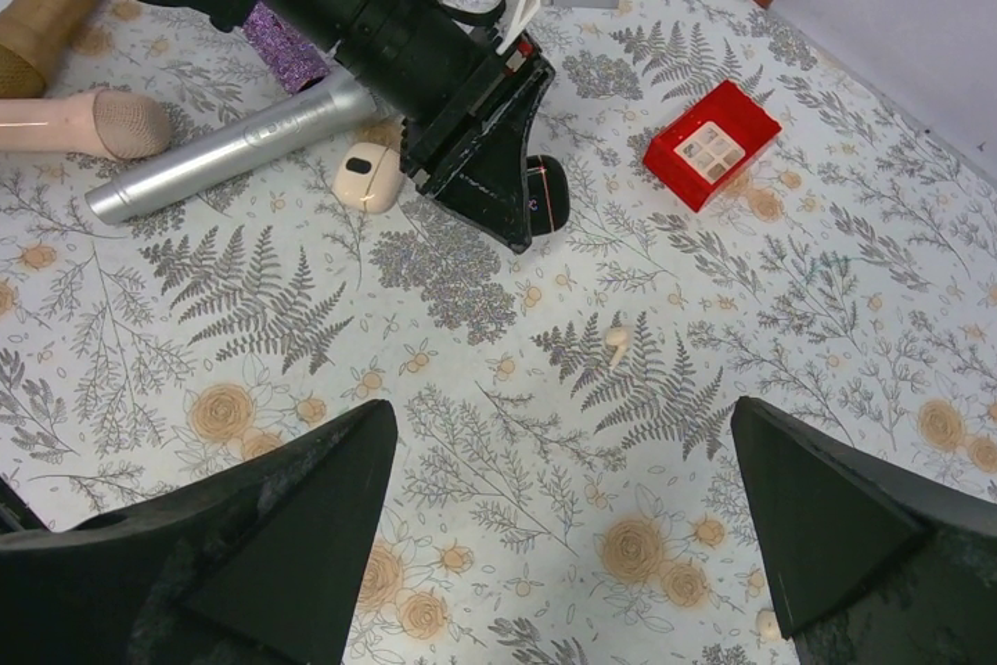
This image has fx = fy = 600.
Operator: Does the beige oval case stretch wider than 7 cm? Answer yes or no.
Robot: No.
